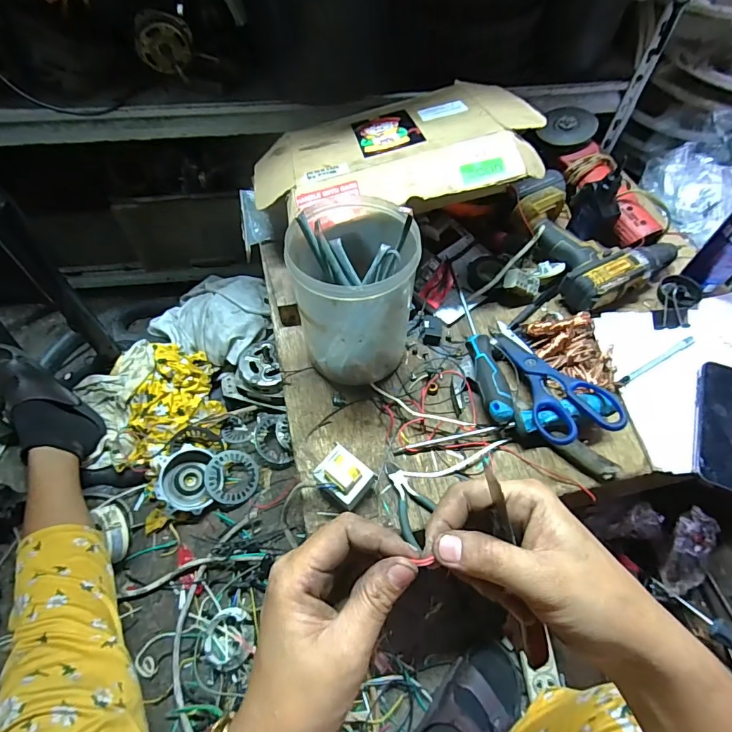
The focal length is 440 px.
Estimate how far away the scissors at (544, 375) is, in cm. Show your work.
Edge pixels: (493, 338), (627, 423)
Physical span parallel to the image plane ≈ 18.8 cm
Apparent span = sqrt((627 - 493)^2 + (423 - 338)^2) = 159 px
Distance from the camera = focal length * physical span / apparent span = 440 * 18.8 / 159 = 52.0 cm
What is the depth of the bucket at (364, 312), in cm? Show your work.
Edge pixels: (352, 195), (352, 386)
Physical span parallel to the image plane ≈ 21.9 cm
Apparent span = 386 - 195 = 191 px
Distance from the camera = focal length * physical span / apparent span = 440 * 21.9 / 191 = 50.5 cm
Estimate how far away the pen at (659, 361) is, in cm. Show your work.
Edge pixels: (617, 384), (694, 337)
Physical span parallel to the image plane ≈ 11.4 cm
Apparent span = sqrt((694 - 617)^2 + (384 - 337)^2) = 90 px
Distance from the camera = focal length * physical span / apparent span = 440 * 11.4 / 90 = 55.7 cm
